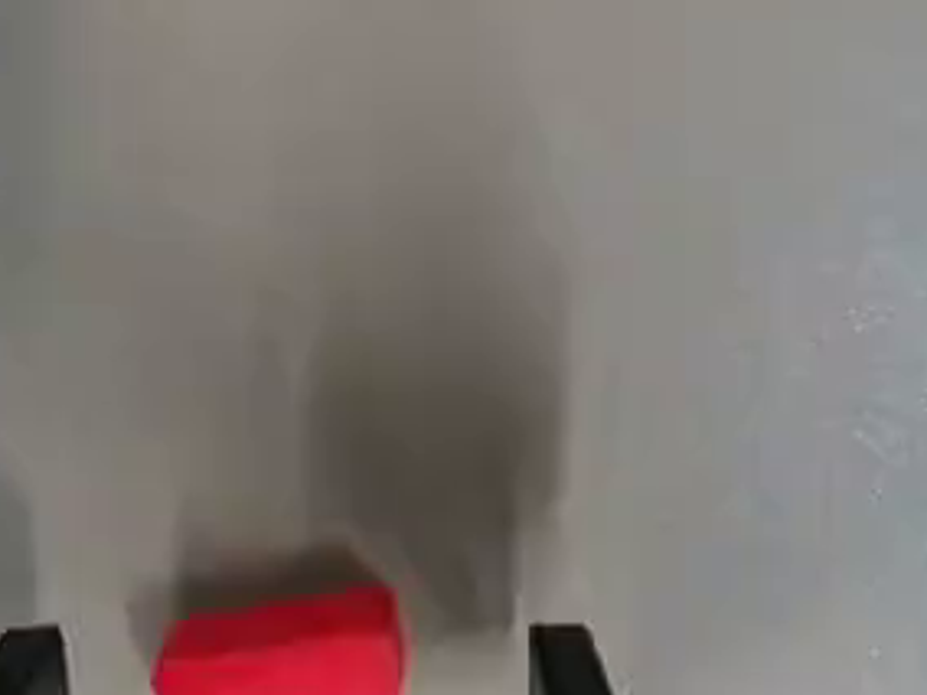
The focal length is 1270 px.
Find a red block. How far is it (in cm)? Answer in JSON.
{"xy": [301, 660], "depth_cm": 16.2}
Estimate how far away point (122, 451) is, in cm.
16.6
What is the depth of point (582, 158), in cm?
15.6
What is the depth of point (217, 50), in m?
0.155
